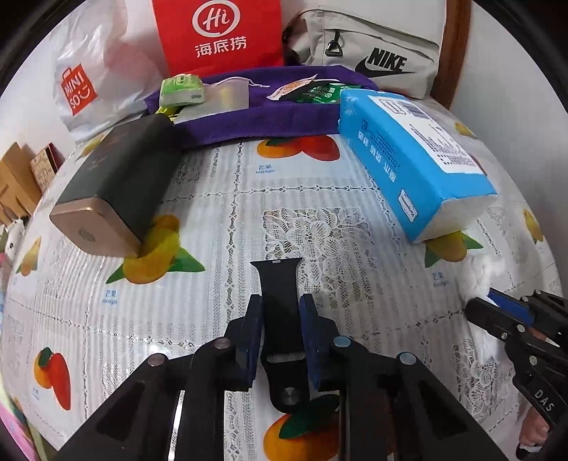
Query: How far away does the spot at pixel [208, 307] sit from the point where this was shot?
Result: 12.7 cm
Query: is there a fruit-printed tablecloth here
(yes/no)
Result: yes
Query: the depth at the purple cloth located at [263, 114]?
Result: 18.9 cm
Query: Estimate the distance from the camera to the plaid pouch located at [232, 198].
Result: can't see any plaid pouch
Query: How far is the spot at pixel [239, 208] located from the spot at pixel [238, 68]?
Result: 34.1 cm
